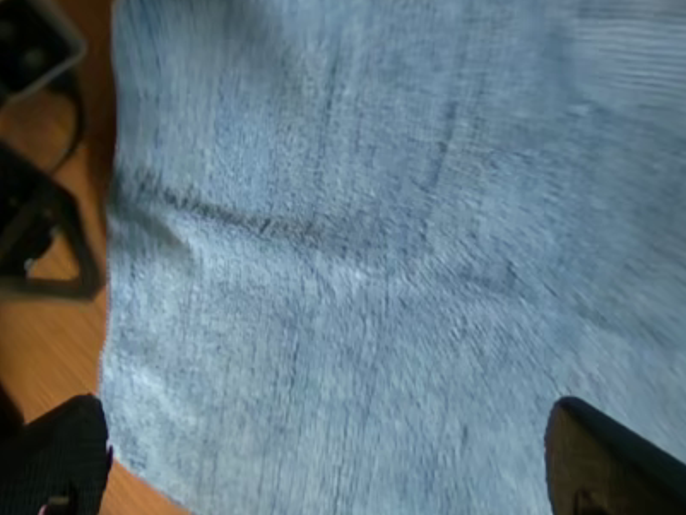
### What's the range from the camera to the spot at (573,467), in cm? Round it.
8 centimeters

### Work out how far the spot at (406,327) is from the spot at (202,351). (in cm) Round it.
11 centimeters

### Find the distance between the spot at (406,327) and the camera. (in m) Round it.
0.20 meters

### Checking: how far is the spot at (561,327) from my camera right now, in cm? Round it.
17 centimeters

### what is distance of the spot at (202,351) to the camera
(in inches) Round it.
10 inches

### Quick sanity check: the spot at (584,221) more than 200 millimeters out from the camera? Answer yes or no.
no

